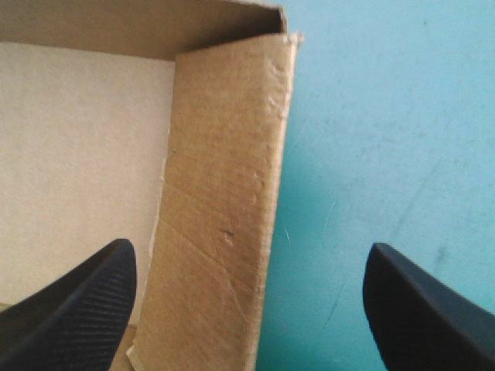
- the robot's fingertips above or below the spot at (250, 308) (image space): above
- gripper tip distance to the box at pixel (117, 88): 15.4 cm
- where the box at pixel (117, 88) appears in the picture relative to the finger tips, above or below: above
